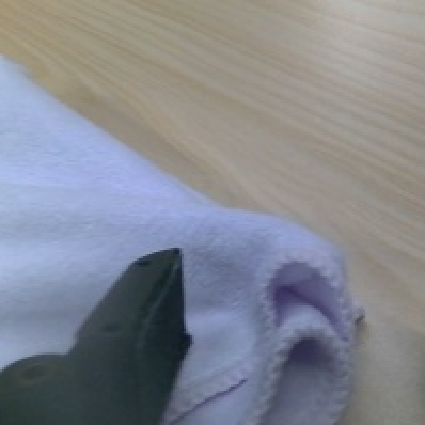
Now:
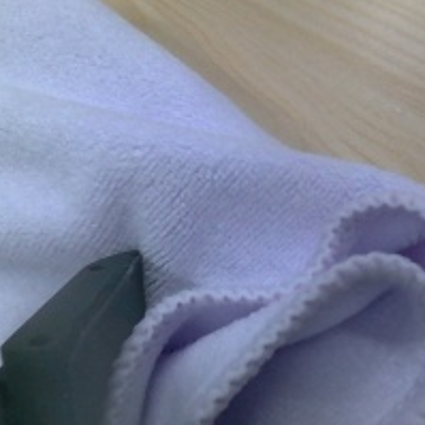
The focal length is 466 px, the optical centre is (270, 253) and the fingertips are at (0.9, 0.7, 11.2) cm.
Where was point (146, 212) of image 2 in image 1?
[95, 266]
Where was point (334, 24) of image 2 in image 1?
[254, 92]
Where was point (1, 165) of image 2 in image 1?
out of view
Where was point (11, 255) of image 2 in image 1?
out of view
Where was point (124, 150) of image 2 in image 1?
[76, 216]
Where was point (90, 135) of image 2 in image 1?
[48, 213]
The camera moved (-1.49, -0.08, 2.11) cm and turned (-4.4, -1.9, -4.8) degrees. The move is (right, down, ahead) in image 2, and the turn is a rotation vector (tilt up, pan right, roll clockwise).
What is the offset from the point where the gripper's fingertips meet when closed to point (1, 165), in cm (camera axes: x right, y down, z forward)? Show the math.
Same point in image 1: out of view, so can't triangulate
Depth ≈ 11.9 cm
Right of the camera = (x - centre x) · depth / focal length = (1 - 270) · 11.9 / 466 = -6.9 cm
Down from the camera = (y - centre y) · depth / focal length = (165 - 253) · 11.9 / 466 = -2.2 cm
From the fingertips = (right, down, depth) - fingertips = (-6.9, -2.2, 11.9) - (0.9, 0.7, 11.2) = (-7.8, -2.9, 0.7) cm
Between the fingers? no
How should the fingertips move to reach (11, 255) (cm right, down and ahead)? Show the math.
Same point in image 1: out of view, so can't triangulate
Depth ≈ 11.1 cm
Right of the camera = (x - centre x) · depth / focal length = (11 - 270) · 11.1 / 466 = -6.2 cm
Down from the camera = (y - centre y) · depth / focal length = (255 - 253) · 11.1 / 466 = 0.0 cm
From the fingertips = (right, down, depth) - fingertips = (-6.2, 0.0, 11.1) - (0.9, 0.7, 11.2) = (-7.1, -0.7, -0.1) cm
Between the fingers? no
